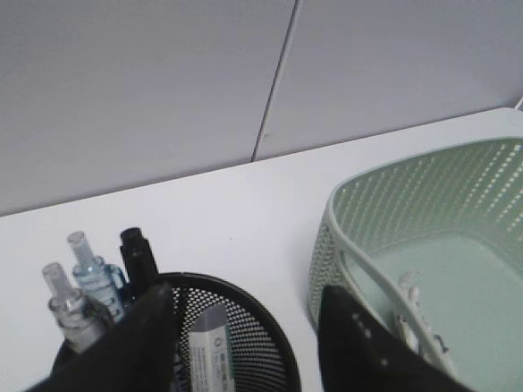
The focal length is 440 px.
Operator: how far ahead of the gripper tips is the basket near (397, 216) along its axis
Robot: 186mm
Operator: Relative to the hand, does the basket near (397, 216) fall on the left or right?
Robot: Right
Operator: Measure the gap from the fingertips to the green sleeve near (215, 367).
Robot: 58mm
Operator: What's the left-right and up-down distance between where the gripper is pointing and the pen holder near (255, 358)?
Robot: Right: 4mm / down: 47mm
Operator: Let me know the depth of the pen holder near (255, 358).
Robot: 171mm
